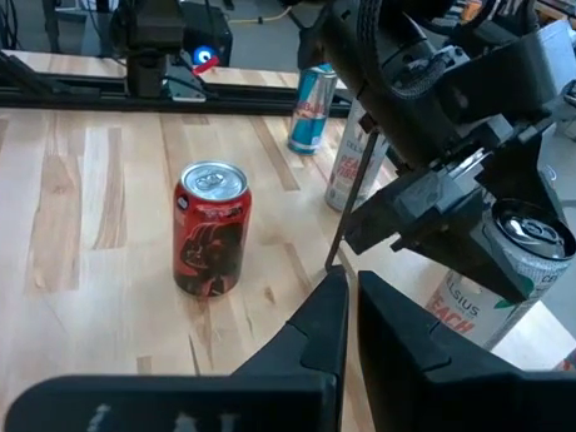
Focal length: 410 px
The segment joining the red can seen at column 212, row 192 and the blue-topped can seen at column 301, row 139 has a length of 309 millimeters.
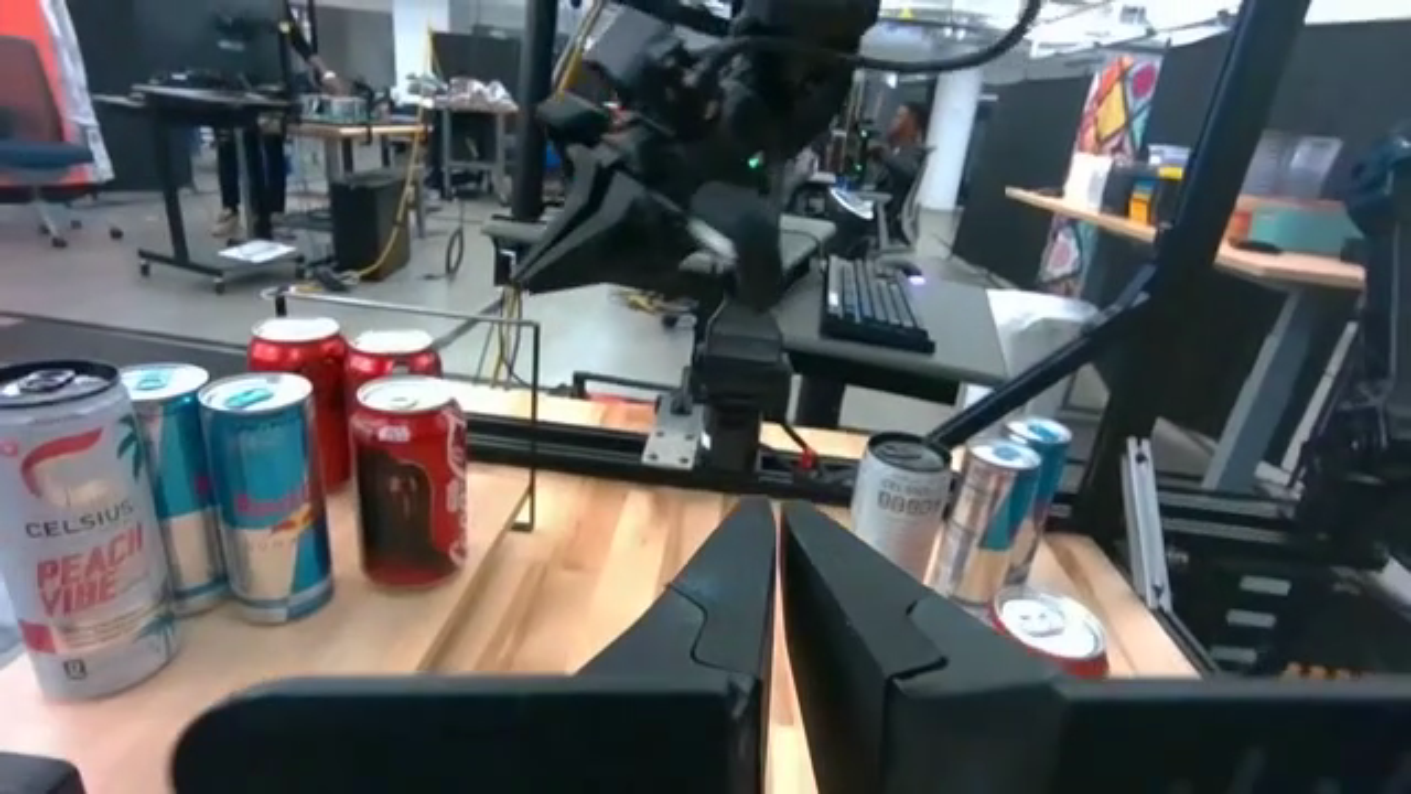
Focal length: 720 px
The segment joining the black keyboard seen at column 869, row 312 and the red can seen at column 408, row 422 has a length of 749 millimeters.
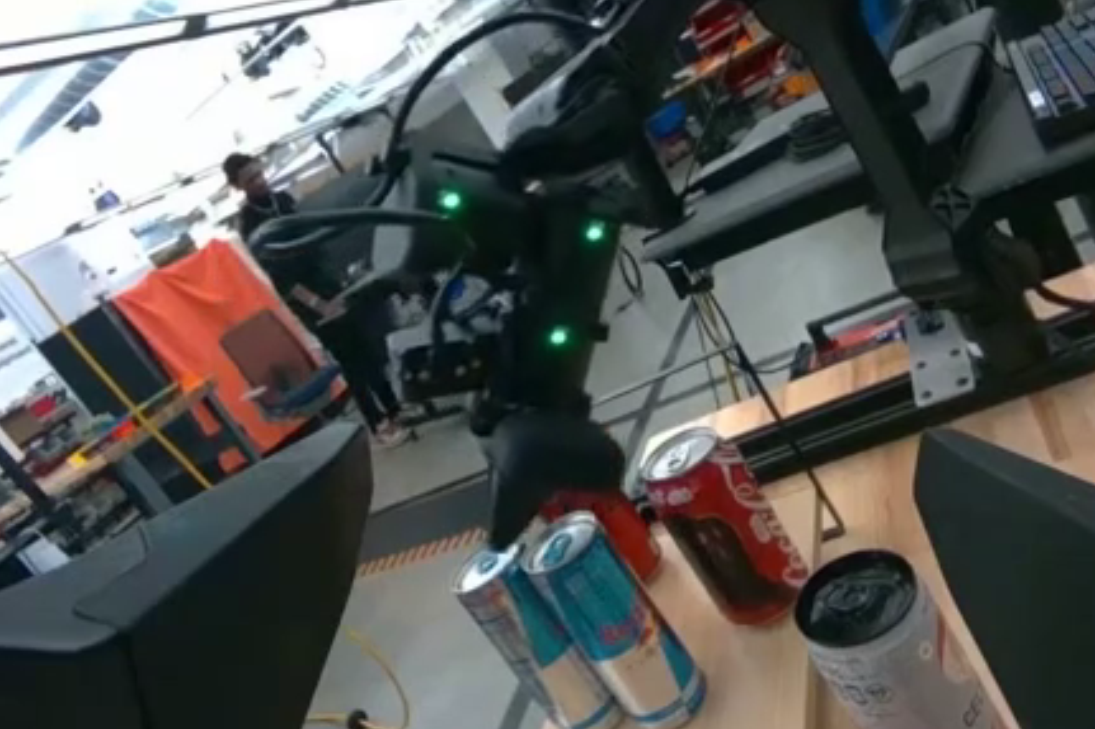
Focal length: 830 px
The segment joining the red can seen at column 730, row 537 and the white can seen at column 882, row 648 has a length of 183 millimeters.
